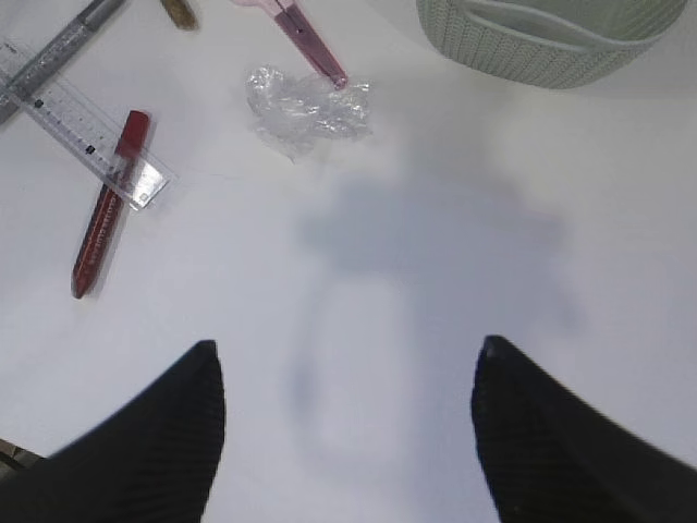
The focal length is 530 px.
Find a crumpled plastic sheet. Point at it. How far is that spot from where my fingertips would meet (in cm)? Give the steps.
Where the fingertips would meet: at (345, 353), depth ≈ 12.1 cm
Crumpled plastic sheet: at (306, 104), depth ≈ 37.4 cm
Ahead = object depth − fingertip depth = 37.4 − 12.1 = 25.3 cm
Right of the fingertips ≈ -3.0 cm
Down from the fingertips ≈ -12.1 cm
Distance = √(ahead² + right² + down²) = √(25.3² + (-3.0)² + (-12.1)²) = 28.2 cm
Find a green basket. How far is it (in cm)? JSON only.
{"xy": [545, 45], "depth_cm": 29.7}
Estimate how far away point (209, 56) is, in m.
0.383
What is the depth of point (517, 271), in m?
0.354
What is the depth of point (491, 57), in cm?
34.0
